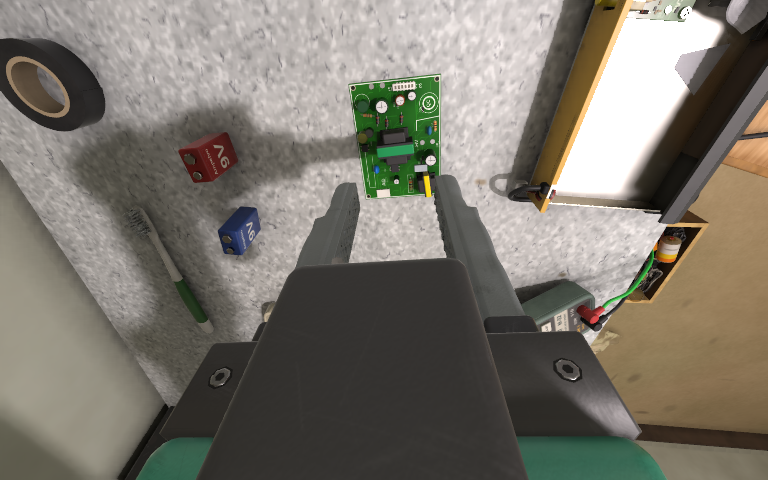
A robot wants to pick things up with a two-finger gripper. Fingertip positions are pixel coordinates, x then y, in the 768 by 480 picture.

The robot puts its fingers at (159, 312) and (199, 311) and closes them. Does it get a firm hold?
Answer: No

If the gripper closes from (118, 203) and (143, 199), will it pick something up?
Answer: No

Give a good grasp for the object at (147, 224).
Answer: [[166, 276], [192, 276]]

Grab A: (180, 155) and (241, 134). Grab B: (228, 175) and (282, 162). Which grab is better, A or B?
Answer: A

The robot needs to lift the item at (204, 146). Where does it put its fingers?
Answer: [[179, 145], [249, 159]]

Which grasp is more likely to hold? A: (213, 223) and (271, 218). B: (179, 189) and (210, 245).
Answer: A

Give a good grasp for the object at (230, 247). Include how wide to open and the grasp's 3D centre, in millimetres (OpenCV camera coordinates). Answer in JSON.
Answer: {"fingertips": [[222, 220], [264, 232]], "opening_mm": 40, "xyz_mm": [-134, -13, 284]}

